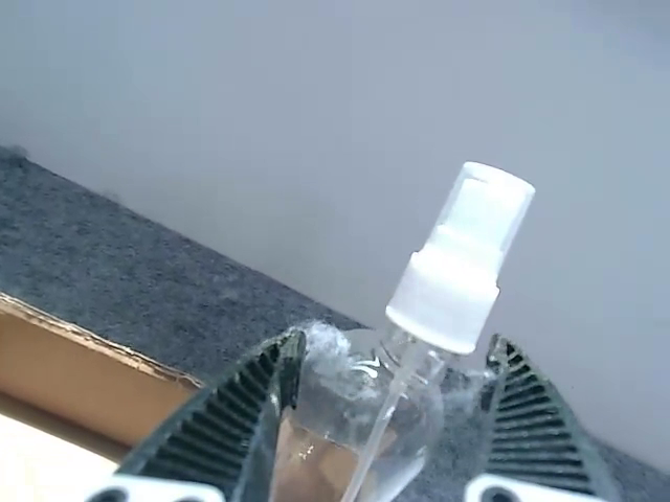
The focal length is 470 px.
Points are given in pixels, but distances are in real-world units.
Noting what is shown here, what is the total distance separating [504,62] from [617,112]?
5.7cm

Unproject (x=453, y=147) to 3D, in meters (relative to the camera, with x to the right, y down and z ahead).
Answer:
(0.055, -0.053, 0.241)

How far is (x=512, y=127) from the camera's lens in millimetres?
231

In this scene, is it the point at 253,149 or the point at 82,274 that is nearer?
the point at 82,274

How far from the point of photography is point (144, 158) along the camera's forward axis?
276mm

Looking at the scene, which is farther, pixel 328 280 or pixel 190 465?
pixel 328 280

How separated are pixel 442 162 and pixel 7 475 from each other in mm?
219

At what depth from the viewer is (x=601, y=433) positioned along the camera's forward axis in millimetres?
295

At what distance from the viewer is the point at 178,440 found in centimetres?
8.5

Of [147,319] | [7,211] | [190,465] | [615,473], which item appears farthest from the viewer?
[615,473]

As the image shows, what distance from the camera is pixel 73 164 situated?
286mm

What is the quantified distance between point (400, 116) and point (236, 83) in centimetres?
8.8

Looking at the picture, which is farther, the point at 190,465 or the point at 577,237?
the point at 577,237

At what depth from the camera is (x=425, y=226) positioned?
261 millimetres

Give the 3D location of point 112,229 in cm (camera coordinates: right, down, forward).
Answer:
(-13.3, -1.3, 26.8)

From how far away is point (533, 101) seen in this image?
0.738ft

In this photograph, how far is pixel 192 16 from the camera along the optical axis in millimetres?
238

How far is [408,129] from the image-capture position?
0.791 feet

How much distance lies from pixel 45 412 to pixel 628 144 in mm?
269

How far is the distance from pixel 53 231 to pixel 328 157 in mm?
149

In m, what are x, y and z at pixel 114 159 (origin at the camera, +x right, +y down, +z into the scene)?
(-0.137, -0.054, 0.280)

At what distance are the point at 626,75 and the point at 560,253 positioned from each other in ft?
0.297

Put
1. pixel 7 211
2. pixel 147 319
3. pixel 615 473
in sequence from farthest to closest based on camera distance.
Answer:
1. pixel 615 473
2. pixel 7 211
3. pixel 147 319
